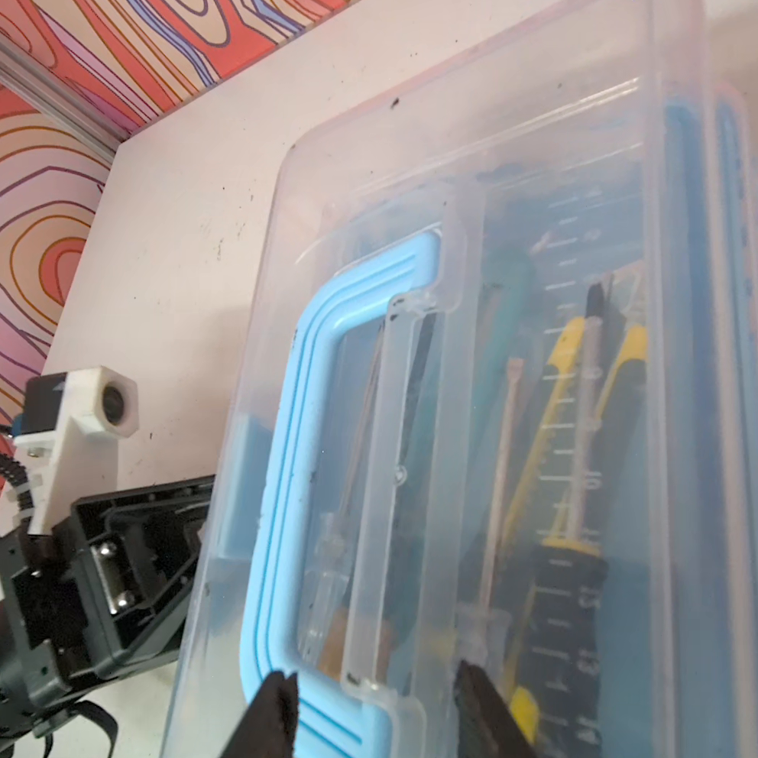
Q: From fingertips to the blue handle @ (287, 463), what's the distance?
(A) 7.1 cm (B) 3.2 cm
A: A
